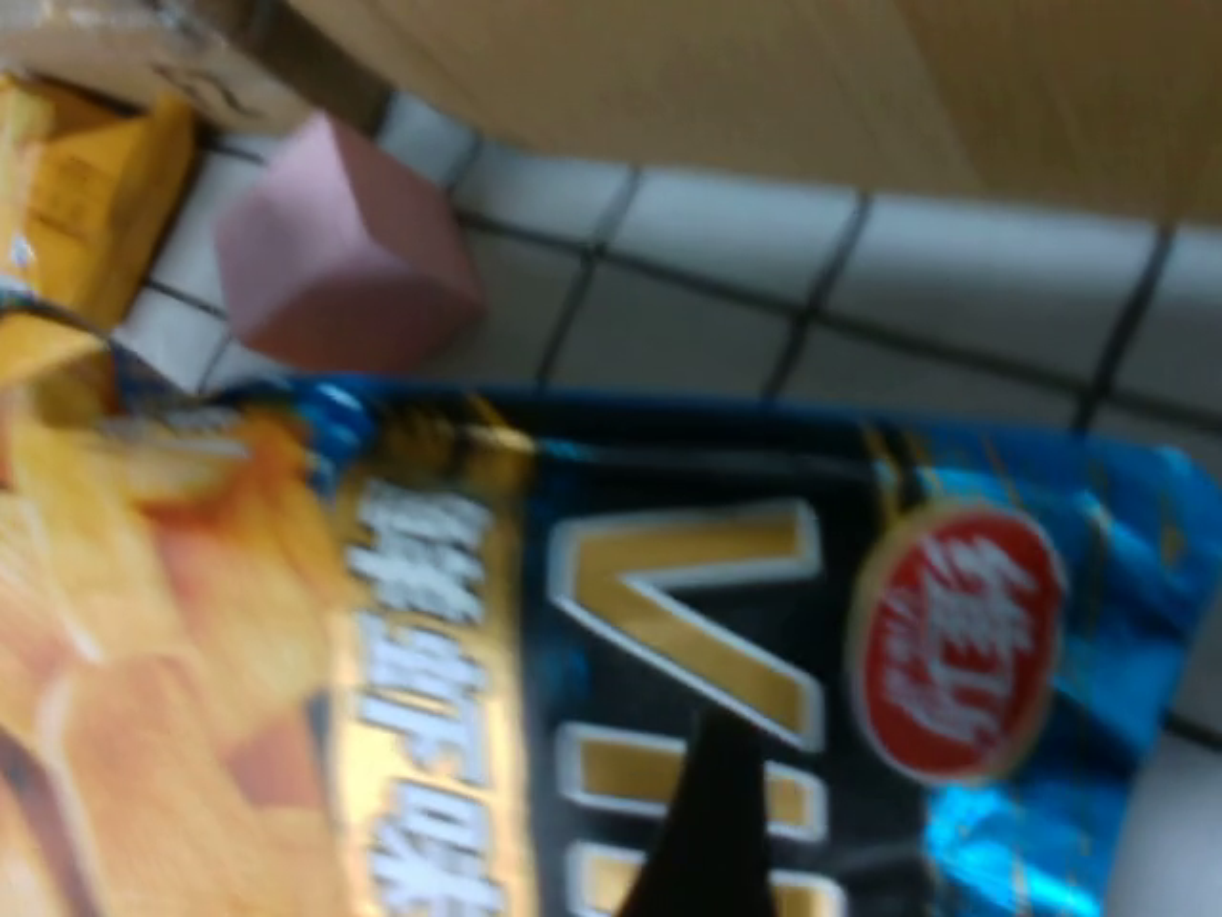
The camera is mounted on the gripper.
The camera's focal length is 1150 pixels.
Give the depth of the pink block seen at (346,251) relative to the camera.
About 210 mm.
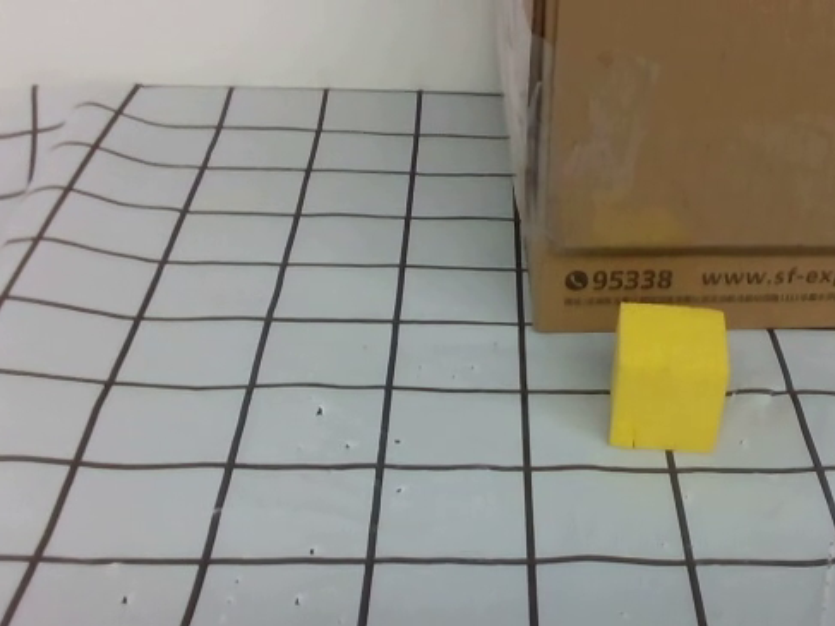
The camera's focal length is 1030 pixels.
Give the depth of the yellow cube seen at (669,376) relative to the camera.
About 336 mm.
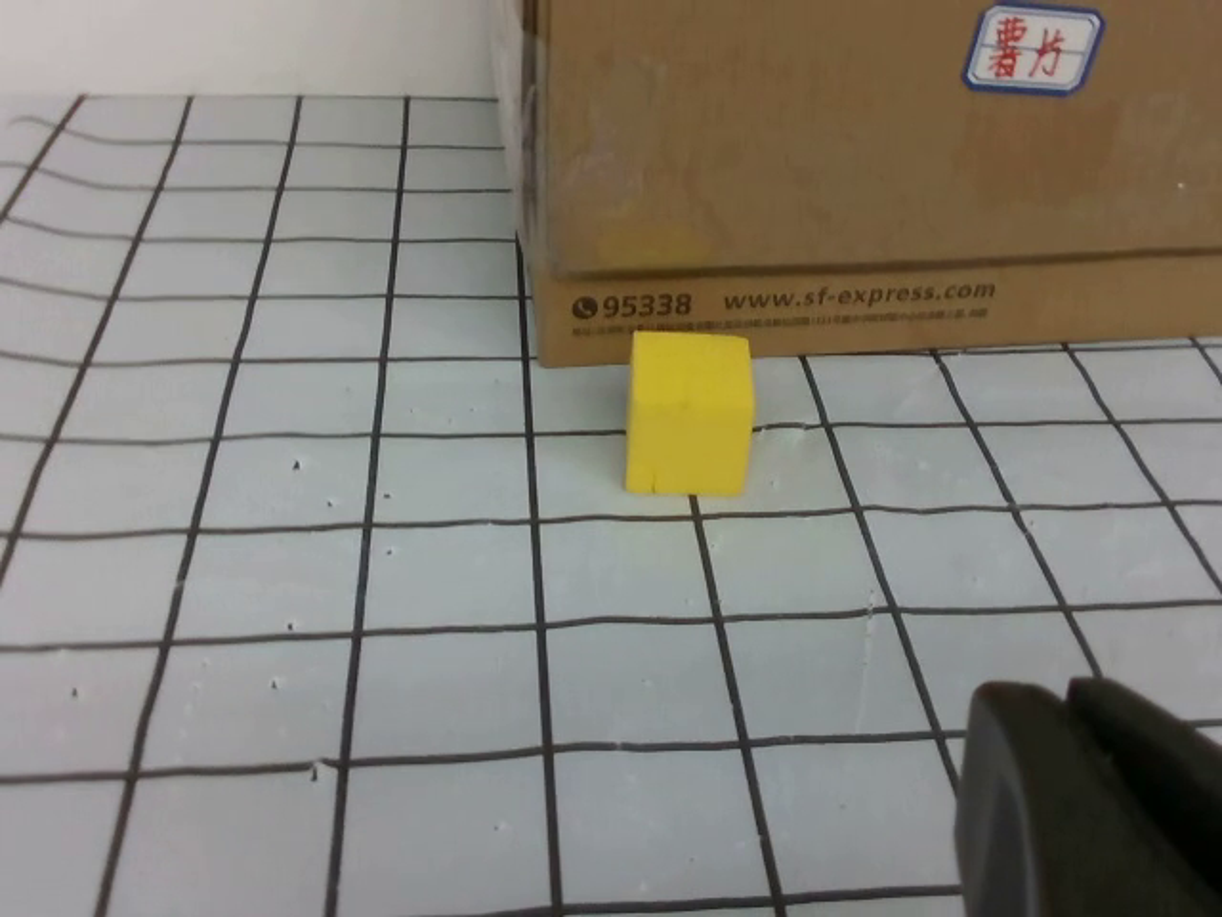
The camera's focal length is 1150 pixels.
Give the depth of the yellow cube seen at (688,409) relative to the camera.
About 334 mm.
